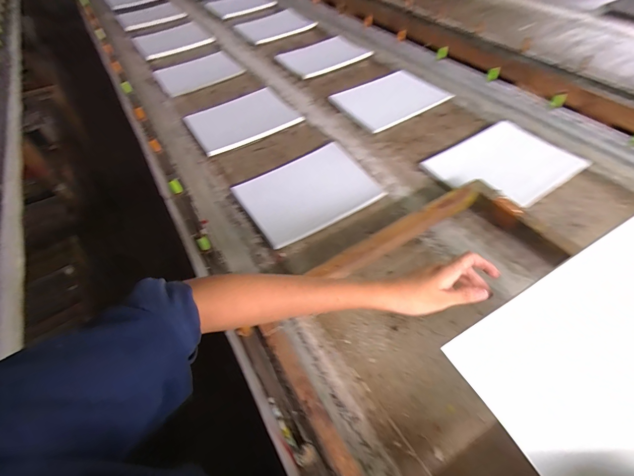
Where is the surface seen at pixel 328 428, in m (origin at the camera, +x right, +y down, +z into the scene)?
(0.014, 0.230, 0.385)

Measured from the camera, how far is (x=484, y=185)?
60.2 centimetres

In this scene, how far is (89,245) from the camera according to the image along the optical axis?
127.3 centimetres

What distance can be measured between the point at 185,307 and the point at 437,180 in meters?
0.59

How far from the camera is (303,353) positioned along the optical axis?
48.7 centimetres

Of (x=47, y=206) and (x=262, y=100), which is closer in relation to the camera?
(x=262, y=100)

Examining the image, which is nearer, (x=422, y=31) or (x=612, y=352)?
(x=612, y=352)

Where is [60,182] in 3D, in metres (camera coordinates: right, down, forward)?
(-1.137, -0.247, 1.412)

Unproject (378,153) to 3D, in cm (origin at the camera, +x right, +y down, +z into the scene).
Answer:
(15.1, -20.9, 78.5)

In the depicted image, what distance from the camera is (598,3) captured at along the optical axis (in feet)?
4.50

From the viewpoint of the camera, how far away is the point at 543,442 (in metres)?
0.30

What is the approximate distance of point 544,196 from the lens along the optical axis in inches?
25.44

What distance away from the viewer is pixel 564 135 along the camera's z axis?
0.76 metres

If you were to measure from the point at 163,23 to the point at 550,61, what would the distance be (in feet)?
5.03

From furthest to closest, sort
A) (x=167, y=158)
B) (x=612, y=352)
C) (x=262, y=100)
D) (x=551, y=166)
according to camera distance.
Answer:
1. (x=262, y=100)
2. (x=167, y=158)
3. (x=551, y=166)
4. (x=612, y=352)

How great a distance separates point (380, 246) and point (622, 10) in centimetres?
168.4

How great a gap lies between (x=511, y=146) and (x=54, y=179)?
1.72 m

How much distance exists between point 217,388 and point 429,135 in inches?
29.23

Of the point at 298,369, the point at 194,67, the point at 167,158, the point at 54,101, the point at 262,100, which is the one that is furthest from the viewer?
the point at 54,101

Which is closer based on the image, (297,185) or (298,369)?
(298,369)

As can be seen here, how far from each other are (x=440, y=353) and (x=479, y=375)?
4.96 inches

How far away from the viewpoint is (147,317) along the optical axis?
27.1cm

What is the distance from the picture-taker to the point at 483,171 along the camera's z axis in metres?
0.69
